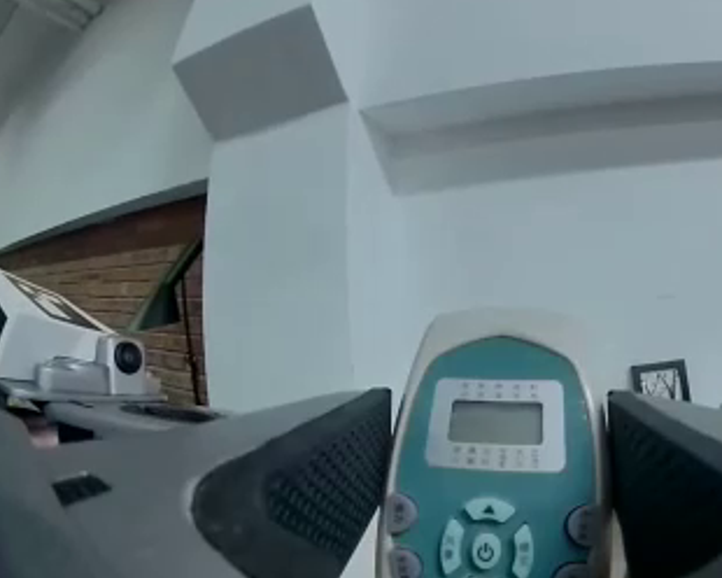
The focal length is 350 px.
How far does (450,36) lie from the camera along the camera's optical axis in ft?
1.936

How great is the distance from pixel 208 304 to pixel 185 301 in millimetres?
199

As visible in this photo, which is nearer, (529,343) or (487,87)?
(529,343)

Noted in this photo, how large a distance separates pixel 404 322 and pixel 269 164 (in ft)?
1.488

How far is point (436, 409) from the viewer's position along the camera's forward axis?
0.094m

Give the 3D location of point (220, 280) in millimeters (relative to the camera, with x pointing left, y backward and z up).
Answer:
(316, -831, 13)

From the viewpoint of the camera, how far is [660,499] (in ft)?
0.172

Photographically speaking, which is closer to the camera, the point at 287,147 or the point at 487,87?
the point at 487,87

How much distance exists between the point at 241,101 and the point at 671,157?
0.973m

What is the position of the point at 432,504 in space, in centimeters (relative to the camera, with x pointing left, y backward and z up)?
(-1.4, -8.1, -5.2)

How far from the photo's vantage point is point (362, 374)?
2.176ft

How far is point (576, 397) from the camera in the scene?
0.078 meters

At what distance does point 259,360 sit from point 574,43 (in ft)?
2.902

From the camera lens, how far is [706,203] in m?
0.469

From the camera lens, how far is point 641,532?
0.059 meters

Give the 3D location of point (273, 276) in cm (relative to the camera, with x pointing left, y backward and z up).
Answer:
(17.5, -74.5, 2.3)

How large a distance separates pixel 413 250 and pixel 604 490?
0.742 metres

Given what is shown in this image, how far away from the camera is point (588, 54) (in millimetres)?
456

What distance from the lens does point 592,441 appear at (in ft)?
0.237

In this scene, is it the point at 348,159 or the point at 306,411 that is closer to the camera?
the point at 306,411

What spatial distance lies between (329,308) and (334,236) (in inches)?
5.16
